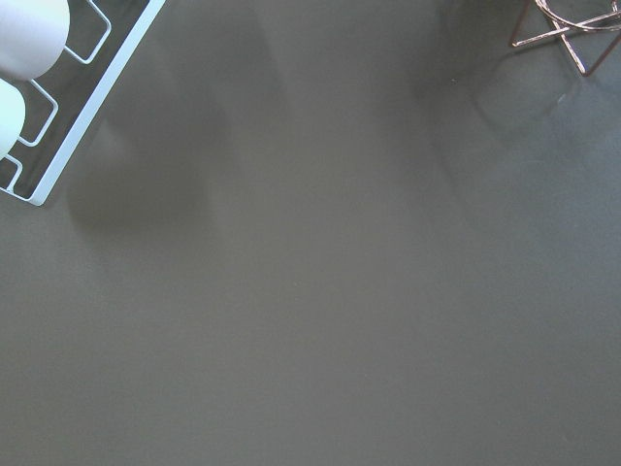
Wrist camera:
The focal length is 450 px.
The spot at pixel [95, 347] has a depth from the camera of 343 millimetres.
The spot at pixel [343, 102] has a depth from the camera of 368 millimetres.
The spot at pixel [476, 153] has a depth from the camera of 344 millimetres.
